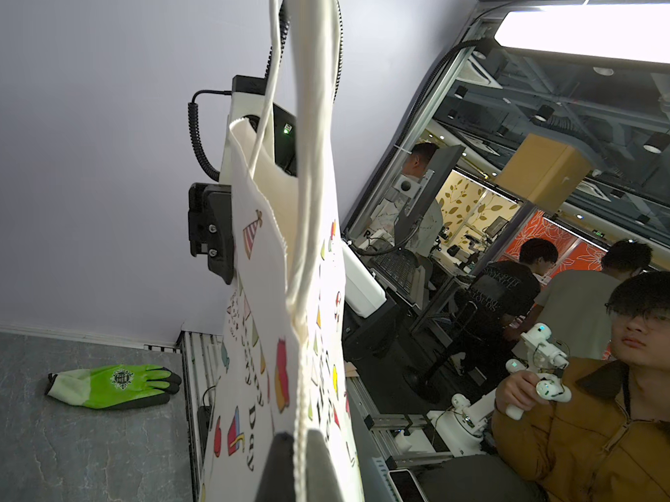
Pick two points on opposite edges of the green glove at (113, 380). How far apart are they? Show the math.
Actual size ≈ 7.9 cm
Endpoints: (113, 365), (113, 408)
Size in the image = 408 - 365 = 43 px
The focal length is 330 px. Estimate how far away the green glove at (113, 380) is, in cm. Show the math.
Distance from the camera = focal length * actual size / size in the image = 330 * 7.9 / 43 = 60.6 cm
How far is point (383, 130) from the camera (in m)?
0.746
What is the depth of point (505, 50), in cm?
58.8
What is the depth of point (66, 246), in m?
0.631
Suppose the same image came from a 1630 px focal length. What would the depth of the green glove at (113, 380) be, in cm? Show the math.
Distance from the camera = focal length * actual size / size in the image = 1630 * 7.9 / 43 = 299.5 cm
